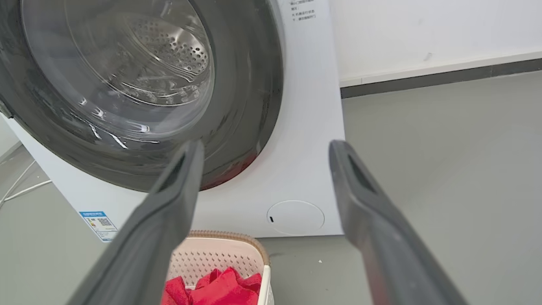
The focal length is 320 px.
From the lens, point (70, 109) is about 0.536 m away.
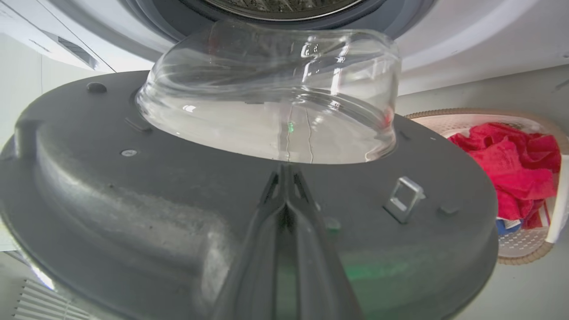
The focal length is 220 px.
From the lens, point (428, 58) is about 0.342 m away.
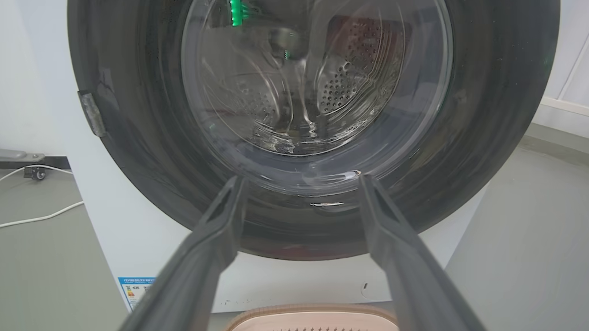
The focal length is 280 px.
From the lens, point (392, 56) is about 0.365 m away.
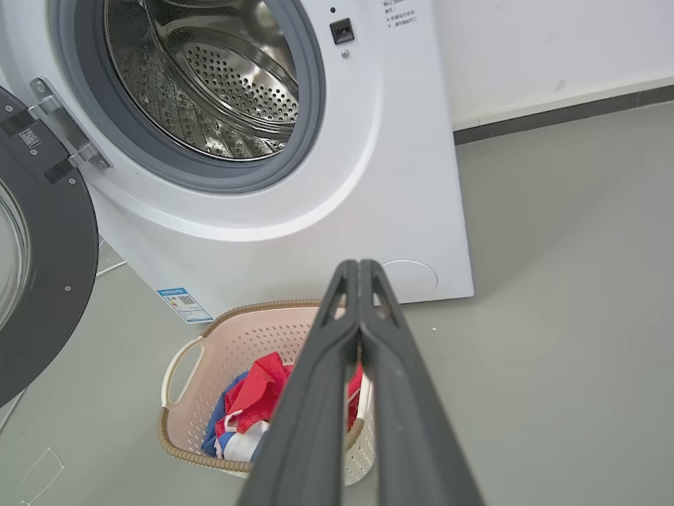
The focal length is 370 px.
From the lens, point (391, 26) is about 0.374 m away.
